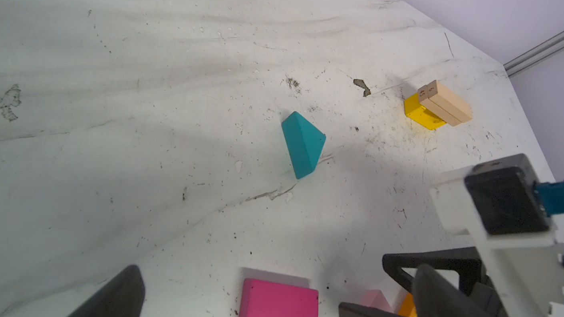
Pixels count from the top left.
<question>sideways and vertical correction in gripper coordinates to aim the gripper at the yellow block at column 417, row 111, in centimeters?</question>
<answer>20.6 cm right; 7.0 cm down</answer>
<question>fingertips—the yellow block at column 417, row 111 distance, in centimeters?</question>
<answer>37.4 cm</answer>
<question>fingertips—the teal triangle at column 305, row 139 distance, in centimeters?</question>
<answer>16.9 cm</answer>
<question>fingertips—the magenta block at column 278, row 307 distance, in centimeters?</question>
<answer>12.6 cm</answer>
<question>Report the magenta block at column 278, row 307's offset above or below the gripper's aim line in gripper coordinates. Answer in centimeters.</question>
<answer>11.1 cm down</answer>
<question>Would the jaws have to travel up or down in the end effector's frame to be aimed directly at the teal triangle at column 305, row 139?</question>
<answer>down</answer>
